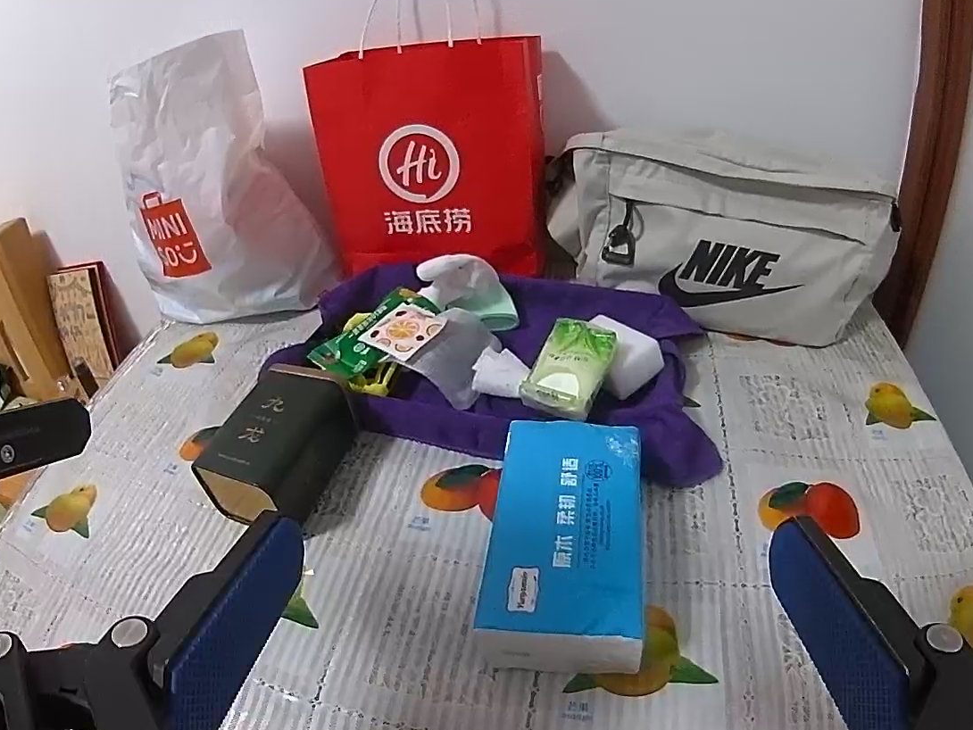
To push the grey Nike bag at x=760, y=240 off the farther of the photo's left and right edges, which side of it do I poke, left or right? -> right
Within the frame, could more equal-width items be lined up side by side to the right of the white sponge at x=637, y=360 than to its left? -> no
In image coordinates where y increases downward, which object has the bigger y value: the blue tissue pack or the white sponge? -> the blue tissue pack
